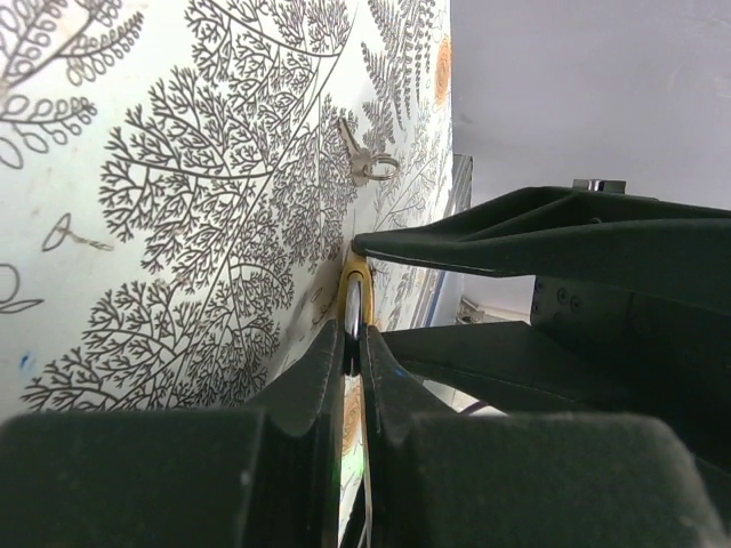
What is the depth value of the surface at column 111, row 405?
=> Approximately 8.3 cm
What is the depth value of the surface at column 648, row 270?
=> Approximately 11.3 cm
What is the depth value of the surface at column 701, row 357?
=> Approximately 12.0 cm
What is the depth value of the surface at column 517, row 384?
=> Approximately 14.3 cm
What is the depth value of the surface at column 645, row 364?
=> Approximately 13.7 cm
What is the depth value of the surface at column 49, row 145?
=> Approximately 6.3 cm
